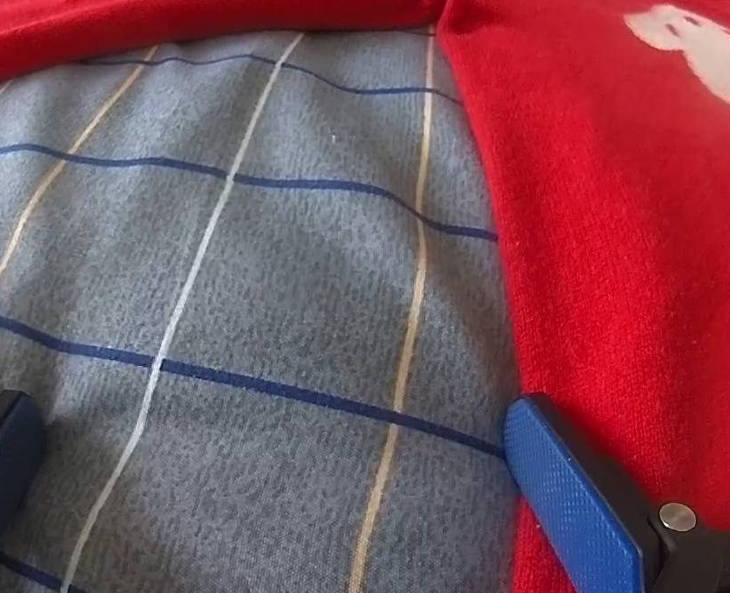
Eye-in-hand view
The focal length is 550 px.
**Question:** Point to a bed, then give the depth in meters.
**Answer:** (187, 274), 0.112m

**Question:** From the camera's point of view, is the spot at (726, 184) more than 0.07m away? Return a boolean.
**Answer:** true

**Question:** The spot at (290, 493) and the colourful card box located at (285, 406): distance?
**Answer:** There isn't a colourful card box in this view.

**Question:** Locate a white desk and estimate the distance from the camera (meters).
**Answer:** I don't see any white desk in this image.

